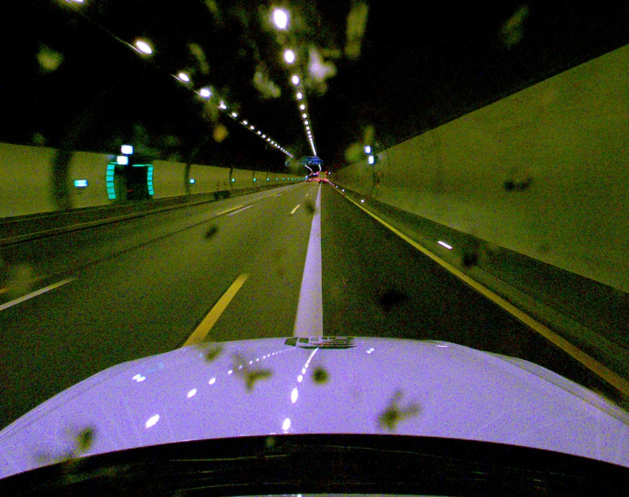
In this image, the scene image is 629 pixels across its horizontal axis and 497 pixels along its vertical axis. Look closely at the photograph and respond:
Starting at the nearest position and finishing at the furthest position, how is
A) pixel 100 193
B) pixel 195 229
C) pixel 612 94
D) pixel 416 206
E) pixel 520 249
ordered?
1. pixel 612 94
2. pixel 520 249
3. pixel 195 229
4. pixel 416 206
5. pixel 100 193

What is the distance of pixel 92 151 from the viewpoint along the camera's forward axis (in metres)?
23.0

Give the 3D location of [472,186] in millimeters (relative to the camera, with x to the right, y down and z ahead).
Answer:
(4008, -1583, 10688)

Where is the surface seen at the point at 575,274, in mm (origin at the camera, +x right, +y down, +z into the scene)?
(3643, 333, 6095)

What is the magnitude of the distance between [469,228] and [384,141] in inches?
540

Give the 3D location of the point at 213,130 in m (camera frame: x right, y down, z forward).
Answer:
(-9.67, -11.20, 39.30)

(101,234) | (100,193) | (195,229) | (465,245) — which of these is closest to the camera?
(465,245)

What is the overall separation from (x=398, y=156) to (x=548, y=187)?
44.0 feet

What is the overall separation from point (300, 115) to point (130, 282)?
37662 mm

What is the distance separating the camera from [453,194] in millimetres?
12160

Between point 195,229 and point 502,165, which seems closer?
point 502,165

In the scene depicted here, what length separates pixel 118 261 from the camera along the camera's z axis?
8.14 meters

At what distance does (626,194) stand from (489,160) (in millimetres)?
4411

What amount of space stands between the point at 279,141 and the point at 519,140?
64496mm

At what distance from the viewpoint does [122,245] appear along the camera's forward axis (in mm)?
9893

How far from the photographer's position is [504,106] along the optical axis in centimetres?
831

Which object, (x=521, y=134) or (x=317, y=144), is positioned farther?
(x=317, y=144)

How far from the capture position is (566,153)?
21.7 feet

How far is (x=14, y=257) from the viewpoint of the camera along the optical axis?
28.1ft

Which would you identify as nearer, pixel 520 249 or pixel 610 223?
pixel 610 223

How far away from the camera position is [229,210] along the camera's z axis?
20.5 metres

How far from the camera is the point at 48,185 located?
20013mm

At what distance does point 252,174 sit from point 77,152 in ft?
187
